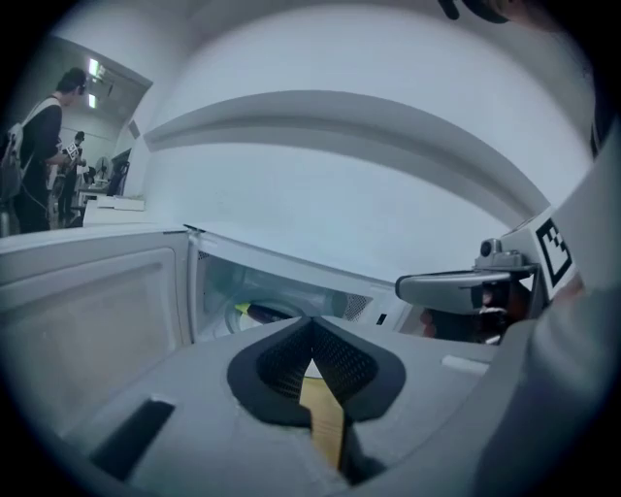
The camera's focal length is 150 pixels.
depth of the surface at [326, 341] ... 0.085 metres.
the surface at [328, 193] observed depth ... 0.559 metres.
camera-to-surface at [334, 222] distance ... 0.561 metres.
